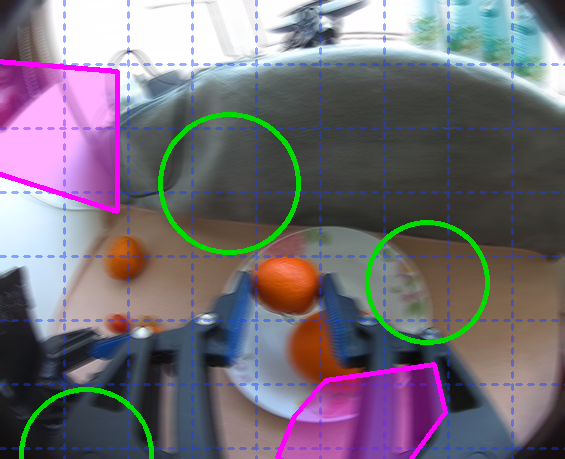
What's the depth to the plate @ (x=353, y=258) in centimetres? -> About 20 cm
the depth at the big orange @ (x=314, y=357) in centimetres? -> About 12 cm
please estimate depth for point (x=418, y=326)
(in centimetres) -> About 13 cm
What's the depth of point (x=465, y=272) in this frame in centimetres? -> About 16 cm
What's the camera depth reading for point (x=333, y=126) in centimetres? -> About 14 cm
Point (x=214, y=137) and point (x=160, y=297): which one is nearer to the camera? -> Point (x=214, y=137)
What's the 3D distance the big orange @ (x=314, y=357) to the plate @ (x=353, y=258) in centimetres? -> About 11 cm
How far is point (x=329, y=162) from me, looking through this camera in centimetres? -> About 16 cm
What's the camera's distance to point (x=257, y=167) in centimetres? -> About 19 cm
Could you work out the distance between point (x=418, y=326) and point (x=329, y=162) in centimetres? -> About 15 cm
